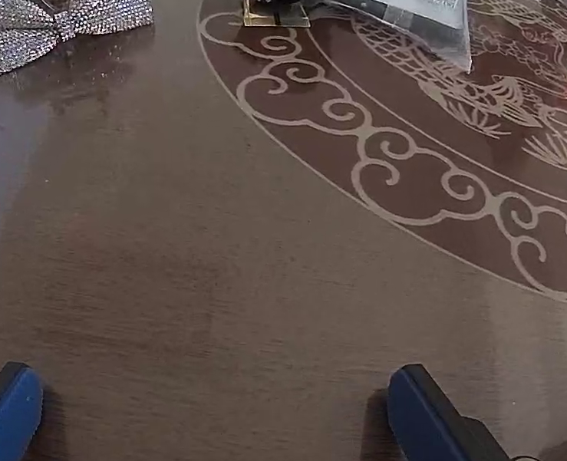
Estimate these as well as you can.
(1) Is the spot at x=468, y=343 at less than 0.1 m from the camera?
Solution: no
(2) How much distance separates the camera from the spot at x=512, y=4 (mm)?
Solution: Estimated at 302 mm.
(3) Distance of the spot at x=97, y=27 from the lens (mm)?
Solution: Around 199 mm.
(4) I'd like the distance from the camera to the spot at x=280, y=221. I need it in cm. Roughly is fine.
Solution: It's 15 cm away.
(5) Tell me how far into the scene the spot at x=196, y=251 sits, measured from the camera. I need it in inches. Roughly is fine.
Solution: Its depth is about 6 in.
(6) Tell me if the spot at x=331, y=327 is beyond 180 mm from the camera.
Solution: no
